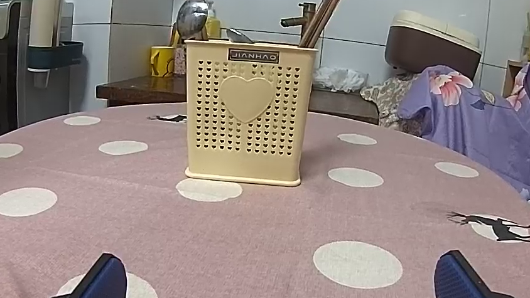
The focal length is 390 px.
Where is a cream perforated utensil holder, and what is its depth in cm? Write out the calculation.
Pixel: (249, 117)
Opposite edges: (187, 107), (307, 116)
Span in the image = √((307 − 187)² + (116 − 107)²) = 120 px
True span ≈ 13.1 cm
Distance = focal length × true span / span in the image = 390 × 13.1 / 120 = 42.6 cm
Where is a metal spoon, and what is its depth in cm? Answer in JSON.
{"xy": [193, 17], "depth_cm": 40.0}
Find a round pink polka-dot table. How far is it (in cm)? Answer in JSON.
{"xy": [229, 280], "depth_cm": 25.8}
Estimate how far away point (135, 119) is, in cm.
68.1
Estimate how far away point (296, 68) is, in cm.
40.0
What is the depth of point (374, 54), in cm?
131.6
